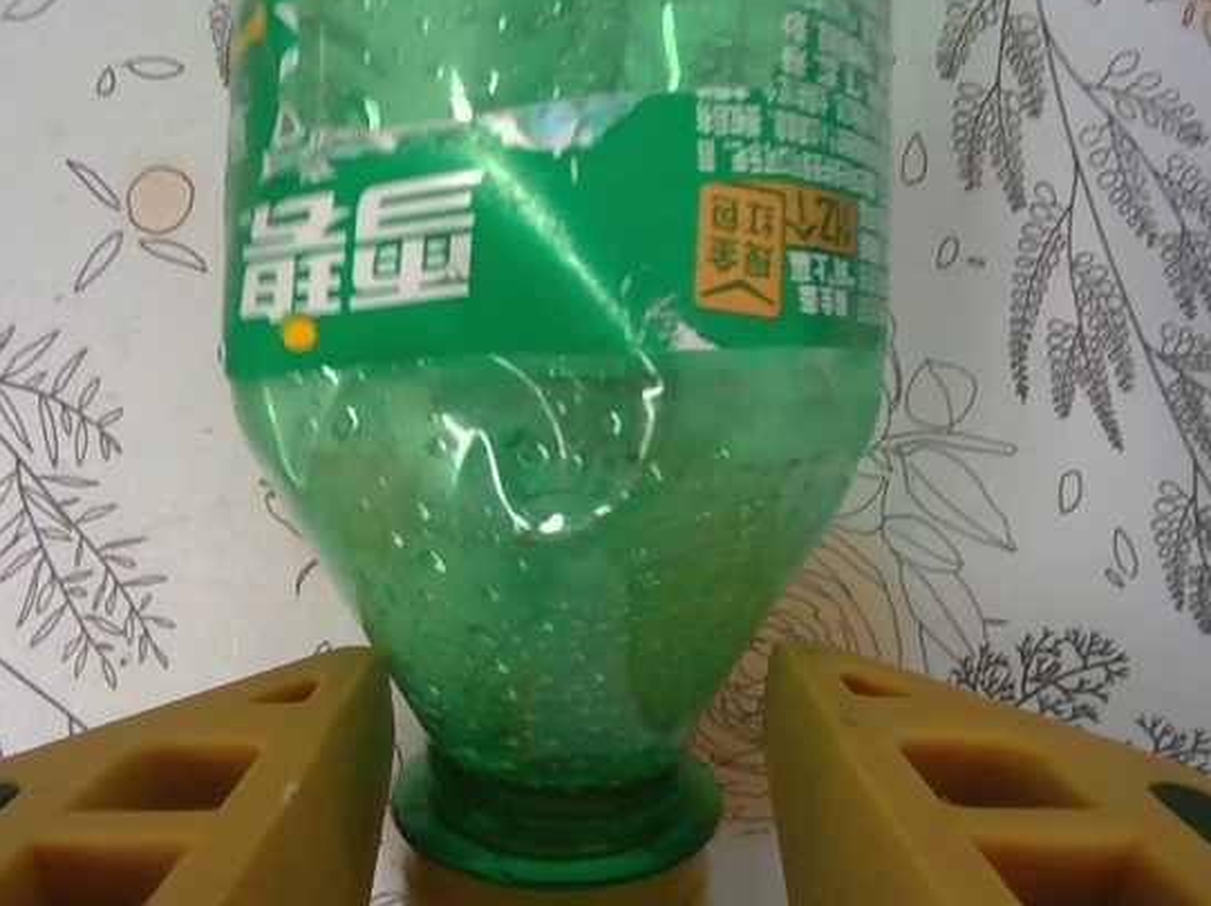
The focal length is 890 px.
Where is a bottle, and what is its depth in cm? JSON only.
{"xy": [558, 139], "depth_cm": 6.5}
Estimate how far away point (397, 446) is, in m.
0.068
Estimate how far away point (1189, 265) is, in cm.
11.7
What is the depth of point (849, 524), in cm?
11.2
